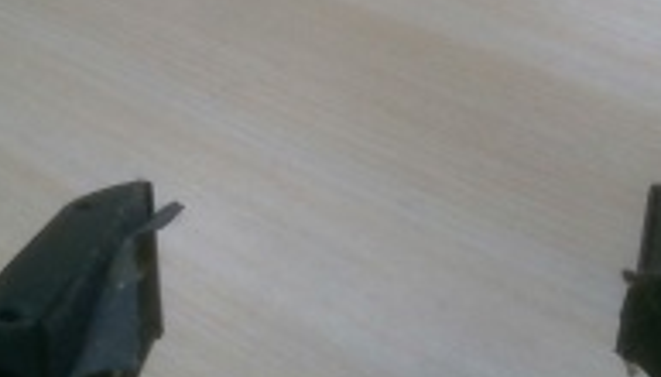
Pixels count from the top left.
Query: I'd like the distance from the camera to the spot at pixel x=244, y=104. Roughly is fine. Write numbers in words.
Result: eighteen centimetres
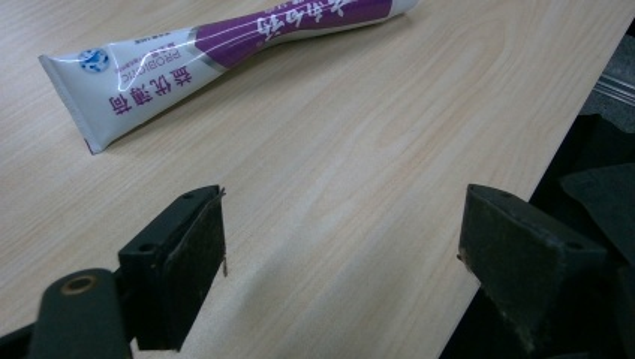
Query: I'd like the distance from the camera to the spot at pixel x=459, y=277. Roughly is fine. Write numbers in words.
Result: twelve centimetres
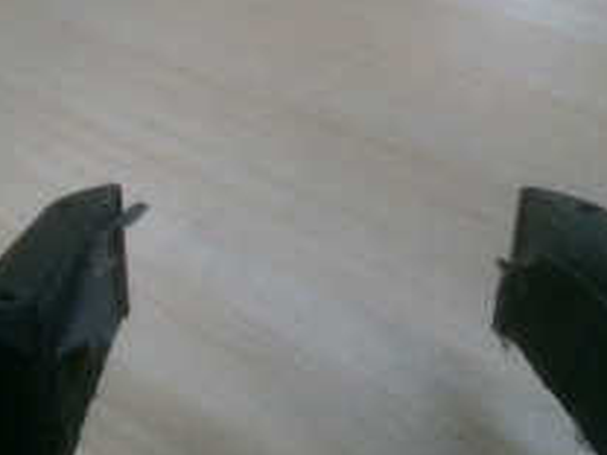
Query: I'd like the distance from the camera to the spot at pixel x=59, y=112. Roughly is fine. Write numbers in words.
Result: seventeen centimetres
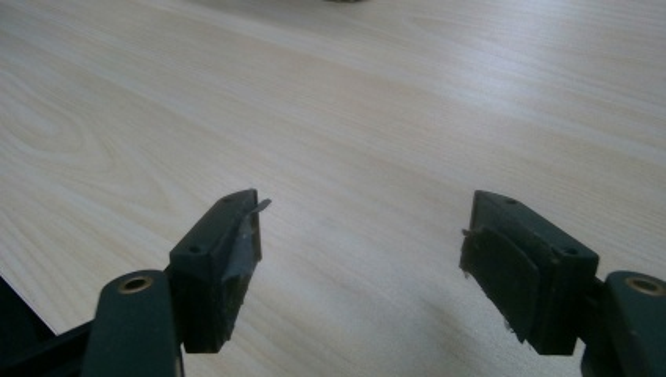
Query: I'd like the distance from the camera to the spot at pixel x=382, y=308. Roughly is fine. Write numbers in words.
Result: twelve centimetres
